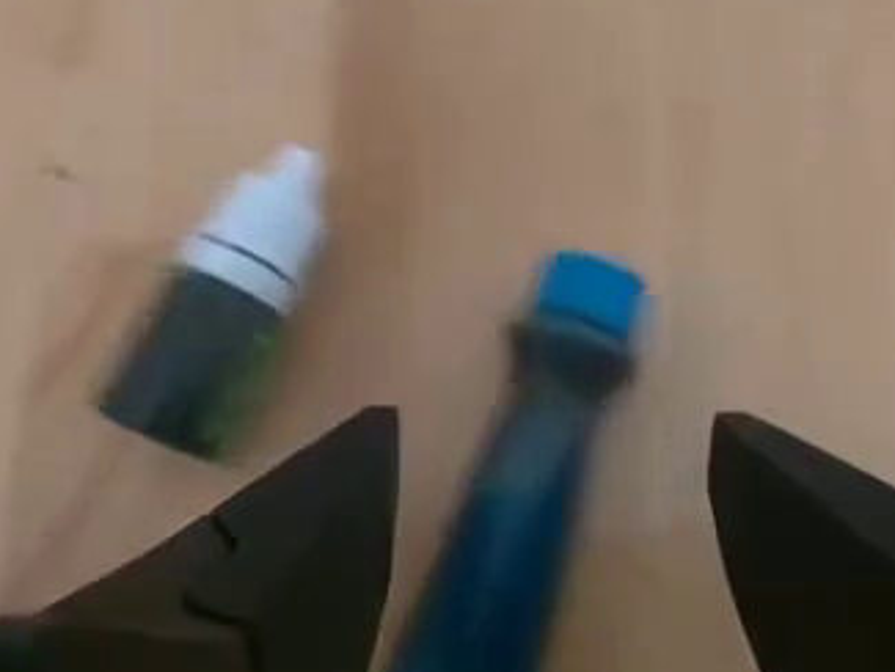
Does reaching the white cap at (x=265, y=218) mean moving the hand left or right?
left
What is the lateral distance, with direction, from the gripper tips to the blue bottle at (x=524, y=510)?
left: 6 millimetres
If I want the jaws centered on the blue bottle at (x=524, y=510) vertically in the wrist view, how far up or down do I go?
down: 11 millimetres
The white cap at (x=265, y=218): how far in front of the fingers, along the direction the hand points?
approx. 31 millimetres
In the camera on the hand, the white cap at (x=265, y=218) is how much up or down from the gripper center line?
up: 19 millimetres
